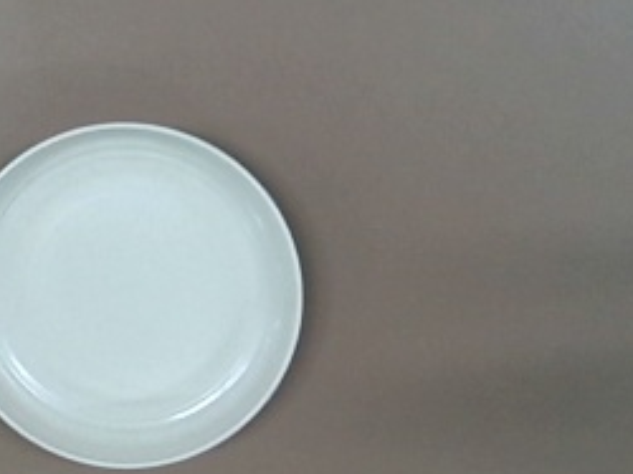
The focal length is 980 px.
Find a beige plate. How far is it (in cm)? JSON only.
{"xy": [122, 295], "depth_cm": 56.9}
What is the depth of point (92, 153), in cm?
54.9
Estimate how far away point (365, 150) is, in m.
0.557
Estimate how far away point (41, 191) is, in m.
0.555
